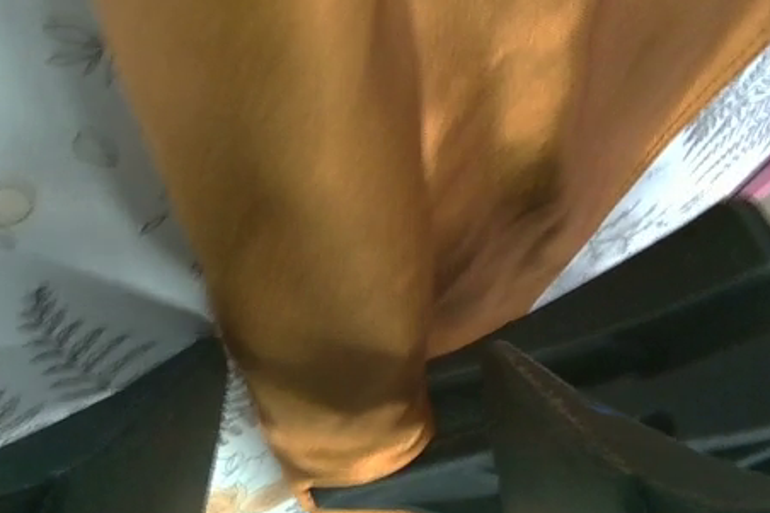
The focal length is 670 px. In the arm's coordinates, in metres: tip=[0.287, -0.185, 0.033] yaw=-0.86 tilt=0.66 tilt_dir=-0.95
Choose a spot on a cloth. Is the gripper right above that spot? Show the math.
Cloth: at (401, 74)
Where the gripper would land: (350, 352)
Offset right in the picture ≈ 0.013 m
Offset up in the picture ≈ 0.068 m
Picture right, in the arm's axes = (cos(yaw), sin(yaw)) = (cos(-0.86), sin(-0.86)) = (0.652, -0.758)
Picture up, in the arm's axes = (-sin(yaw), cos(yaw)) = (0.758, 0.652)
Move = offset right × picture right + offset up × picture up = 0.013 × (0.652, -0.758) + 0.068 × (0.758, 0.652) = (0.060, 0.034) m
New position = tip + move = (0.287, -0.185) + (0.060, 0.034) = (0.347, -0.151) m
Distance to move = √(0.060² + 0.034²) = 0.069 m
Lined up (within 0.02 m)? 0.069 ≥ 0.02, so no
